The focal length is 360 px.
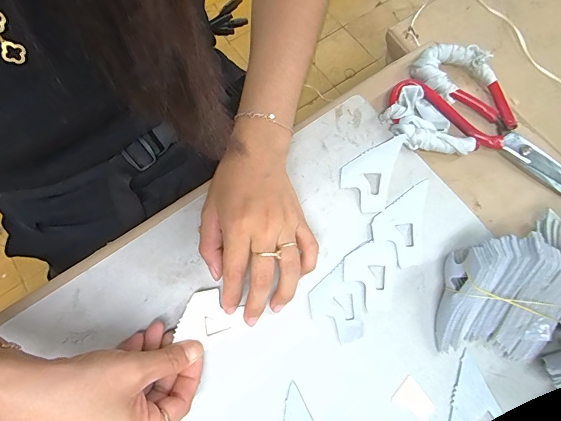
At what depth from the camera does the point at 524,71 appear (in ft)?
1.365

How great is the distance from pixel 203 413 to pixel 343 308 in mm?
138

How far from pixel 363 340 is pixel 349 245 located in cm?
8.0

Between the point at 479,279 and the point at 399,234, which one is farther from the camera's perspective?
the point at 399,234

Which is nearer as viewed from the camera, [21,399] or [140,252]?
[21,399]

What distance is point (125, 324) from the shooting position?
1.000 ft

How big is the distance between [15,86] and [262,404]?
264 mm

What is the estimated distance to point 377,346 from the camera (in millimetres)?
288

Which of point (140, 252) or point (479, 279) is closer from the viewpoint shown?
point (479, 279)

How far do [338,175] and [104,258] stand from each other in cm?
22.7

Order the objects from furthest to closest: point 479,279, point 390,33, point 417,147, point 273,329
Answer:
1. point 390,33
2. point 417,147
3. point 273,329
4. point 479,279

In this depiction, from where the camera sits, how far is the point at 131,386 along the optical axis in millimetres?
234

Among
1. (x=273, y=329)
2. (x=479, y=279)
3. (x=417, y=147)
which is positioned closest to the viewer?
(x=479, y=279)

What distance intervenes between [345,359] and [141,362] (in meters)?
0.154

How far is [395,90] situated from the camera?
34.7cm

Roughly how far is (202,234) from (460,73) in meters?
0.309

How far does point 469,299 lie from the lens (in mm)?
266

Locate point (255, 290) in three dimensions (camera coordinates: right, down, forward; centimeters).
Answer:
(-1.9, 6.1, 27.3)

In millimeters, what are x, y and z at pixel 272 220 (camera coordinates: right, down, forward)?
(-6, 8, 275)

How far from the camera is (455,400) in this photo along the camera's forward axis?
0.272 meters

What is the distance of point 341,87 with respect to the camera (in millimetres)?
1300

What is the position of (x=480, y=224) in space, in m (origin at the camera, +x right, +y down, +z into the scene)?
(0.181, 0.012, 0.319)

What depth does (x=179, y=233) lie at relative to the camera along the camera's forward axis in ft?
1.079
